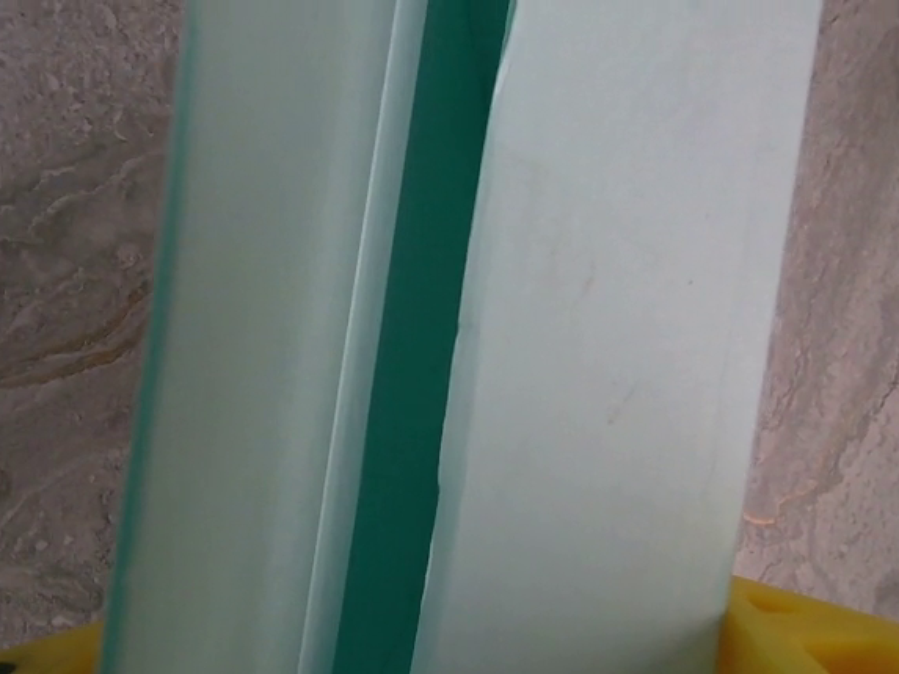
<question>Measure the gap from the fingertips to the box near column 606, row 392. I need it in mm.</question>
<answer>About 43mm from the box near column 606, row 392.</answer>
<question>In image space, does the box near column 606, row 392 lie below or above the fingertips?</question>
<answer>In the image, the box near column 606, row 392 is above the fingertips.</answer>
